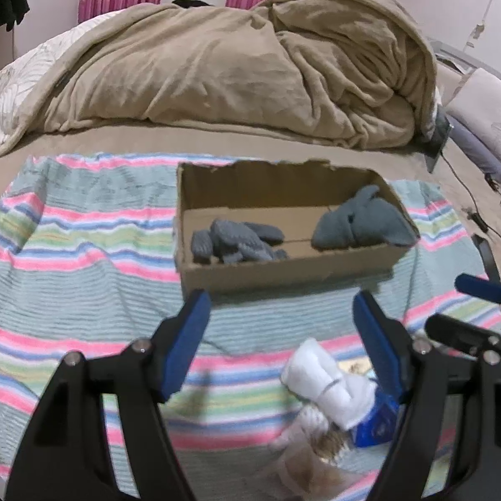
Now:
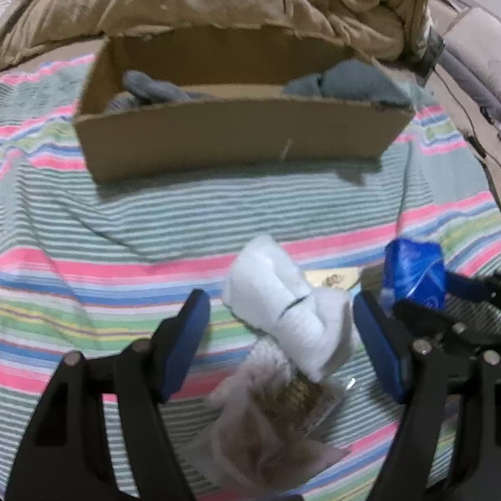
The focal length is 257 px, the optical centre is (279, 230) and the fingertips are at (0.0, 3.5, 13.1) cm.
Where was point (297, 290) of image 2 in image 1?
[334, 375]
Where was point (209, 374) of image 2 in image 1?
[273, 428]
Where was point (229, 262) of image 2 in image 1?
[287, 356]
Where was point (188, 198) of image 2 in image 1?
[259, 313]
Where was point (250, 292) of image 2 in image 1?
[302, 377]
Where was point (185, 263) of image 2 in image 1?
[256, 357]
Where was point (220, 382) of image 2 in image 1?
[281, 432]
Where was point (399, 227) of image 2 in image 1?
[405, 322]
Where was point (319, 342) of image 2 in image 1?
[348, 406]
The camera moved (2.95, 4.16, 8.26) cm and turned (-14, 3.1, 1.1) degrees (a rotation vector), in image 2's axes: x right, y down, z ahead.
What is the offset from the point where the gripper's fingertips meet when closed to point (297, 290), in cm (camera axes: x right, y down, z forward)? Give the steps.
Same point in image 1: (334, 375)
Lens distortion: too large to triangulate
Depth by eye ≈ 13.9 cm
Right of the camera = (x - centre x) * depth / focal length = (297 - 279) * 13.9 / 257 = 1.0 cm
Down from the camera = (y - centre y) * depth / focal length = (290 - 230) * 13.9 / 257 = 3.2 cm
From the fingertips = (right, down, depth) - fingertips = (1.0, 3.2, 13.9) - (0.0, 3.5, 13.1) = (1.0, -0.3, 0.8) cm
Between the fingers? maybe
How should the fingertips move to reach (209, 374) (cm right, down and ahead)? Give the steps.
Same point in image 1: (273, 428)
Lens distortion: too large to triangulate
Depth by eye ≈ 13.8 cm
Right of the camera ≈ -4.3 cm
Down from the camera ≈ 9.0 cm
From the fingertips = (right, down, depth) - fingertips = (-4.3, 9.0, 13.8) - (0.0, 3.5, 13.1) = (-4.3, 5.5, 0.7) cm
Between the fingers? no
